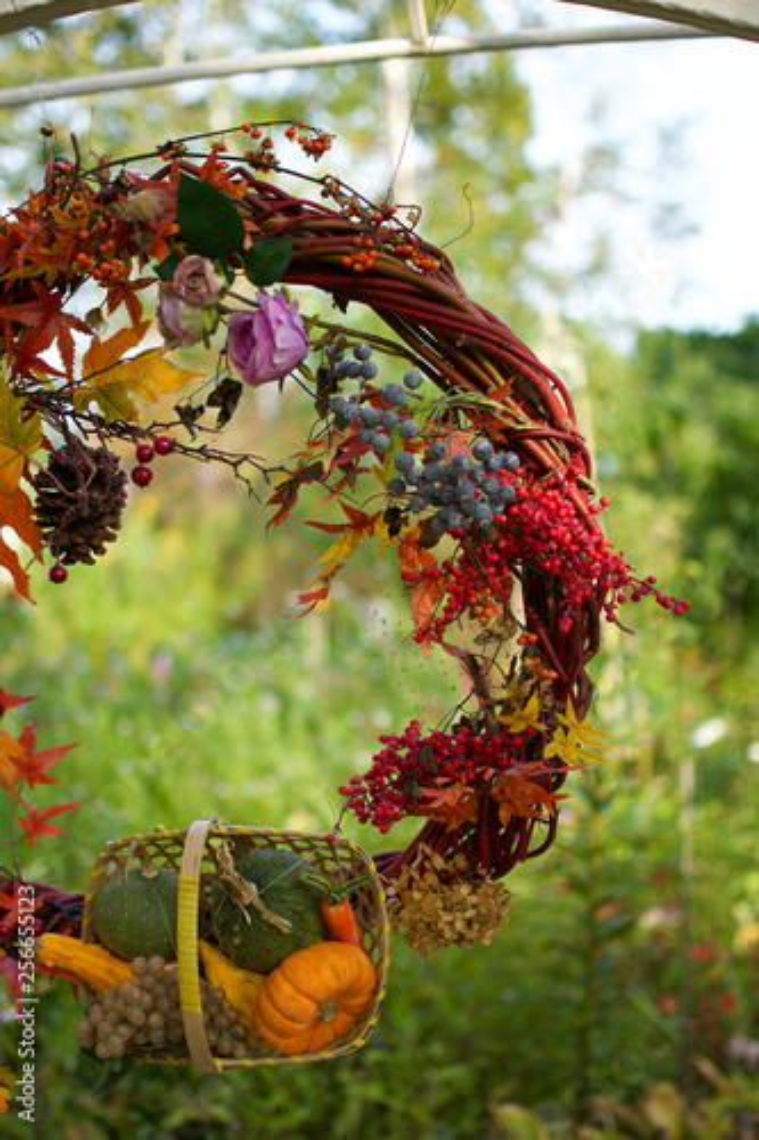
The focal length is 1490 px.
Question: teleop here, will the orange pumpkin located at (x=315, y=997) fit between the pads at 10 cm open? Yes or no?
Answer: yes

